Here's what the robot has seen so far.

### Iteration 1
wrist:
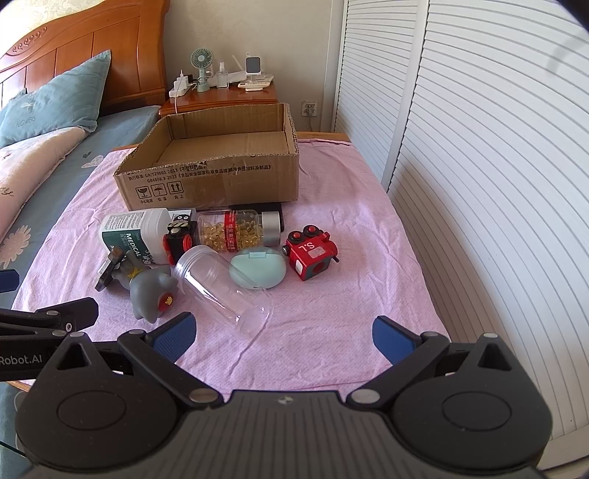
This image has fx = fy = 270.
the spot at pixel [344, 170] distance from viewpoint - 18in
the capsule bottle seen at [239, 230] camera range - 12in
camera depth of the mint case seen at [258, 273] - 11in

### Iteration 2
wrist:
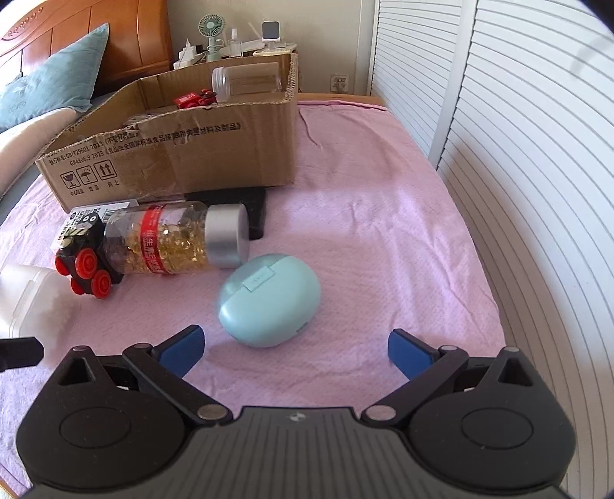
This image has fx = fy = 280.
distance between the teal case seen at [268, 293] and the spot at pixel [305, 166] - 6in
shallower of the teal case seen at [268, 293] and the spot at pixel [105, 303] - the teal case seen at [268, 293]
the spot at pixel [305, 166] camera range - 10in
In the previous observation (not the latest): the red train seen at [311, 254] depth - 11in
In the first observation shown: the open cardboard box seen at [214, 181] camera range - 13in
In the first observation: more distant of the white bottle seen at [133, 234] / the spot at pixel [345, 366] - the white bottle seen at [133, 234]
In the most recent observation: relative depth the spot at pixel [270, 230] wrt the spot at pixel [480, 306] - 2in
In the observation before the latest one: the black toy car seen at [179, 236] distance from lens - 11in
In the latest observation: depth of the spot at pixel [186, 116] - 7in
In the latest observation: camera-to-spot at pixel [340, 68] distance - 42in
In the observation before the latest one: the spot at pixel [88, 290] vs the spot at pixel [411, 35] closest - the spot at pixel [88, 290]
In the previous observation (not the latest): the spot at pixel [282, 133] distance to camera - 20in
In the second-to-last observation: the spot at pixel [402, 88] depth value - 25in
